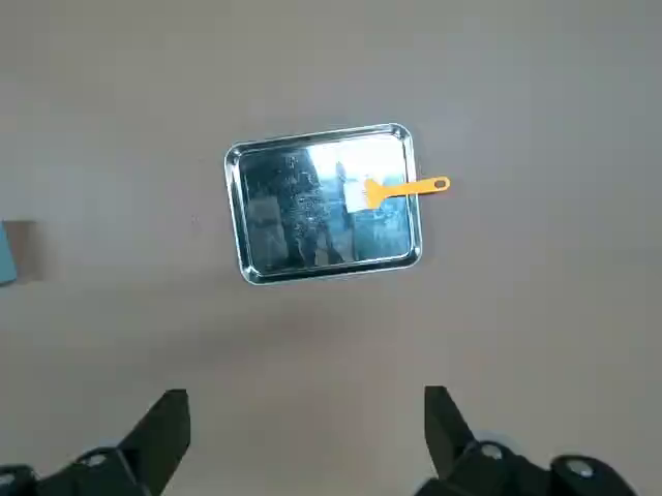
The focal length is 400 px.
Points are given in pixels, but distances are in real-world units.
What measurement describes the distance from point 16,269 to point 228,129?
1.288 feet

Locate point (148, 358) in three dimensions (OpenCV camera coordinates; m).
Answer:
(-0.289, 0.171, 0.626)

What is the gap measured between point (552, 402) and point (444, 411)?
619 mm

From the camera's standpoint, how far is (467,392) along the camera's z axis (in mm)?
620

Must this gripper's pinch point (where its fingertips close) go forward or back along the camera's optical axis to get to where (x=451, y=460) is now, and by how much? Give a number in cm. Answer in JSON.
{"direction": "back", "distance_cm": 4.9}

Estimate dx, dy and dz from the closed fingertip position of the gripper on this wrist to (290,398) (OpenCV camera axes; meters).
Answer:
(-0.058, 0.180, 0.473)

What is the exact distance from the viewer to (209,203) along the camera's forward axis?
0.59m

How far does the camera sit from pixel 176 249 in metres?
0.60

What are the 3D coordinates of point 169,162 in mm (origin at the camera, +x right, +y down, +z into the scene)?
(-239, -128, 585)

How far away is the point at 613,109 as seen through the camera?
1.832 ft

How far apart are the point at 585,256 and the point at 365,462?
1.524 ft

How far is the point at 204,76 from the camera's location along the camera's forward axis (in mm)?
568

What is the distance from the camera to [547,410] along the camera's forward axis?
620 millimetres

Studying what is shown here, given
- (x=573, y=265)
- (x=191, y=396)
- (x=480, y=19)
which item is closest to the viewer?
(x=480, y=19)

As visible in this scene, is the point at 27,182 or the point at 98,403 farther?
the point at 98,403

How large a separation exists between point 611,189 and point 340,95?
41.3 cm

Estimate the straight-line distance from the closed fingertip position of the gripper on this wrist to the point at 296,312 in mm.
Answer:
459

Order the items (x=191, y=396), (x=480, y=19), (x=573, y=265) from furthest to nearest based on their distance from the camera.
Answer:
1. (x=191, y=396)
2. (x=573, y=265)
3. (x=480, y=19)

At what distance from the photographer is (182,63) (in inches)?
22.29

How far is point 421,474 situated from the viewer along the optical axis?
2.100 ft

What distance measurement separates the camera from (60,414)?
2.108 ft

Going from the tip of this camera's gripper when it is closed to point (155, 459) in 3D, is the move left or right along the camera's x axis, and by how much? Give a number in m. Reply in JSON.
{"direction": "left", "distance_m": 0.042}

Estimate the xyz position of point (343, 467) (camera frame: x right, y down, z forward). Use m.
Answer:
(0.019, 0.352, 0.642)

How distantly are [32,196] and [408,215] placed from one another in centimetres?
56.1

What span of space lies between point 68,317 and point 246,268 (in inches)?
11.70

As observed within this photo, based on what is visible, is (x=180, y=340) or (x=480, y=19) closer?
(x=480, y=19)
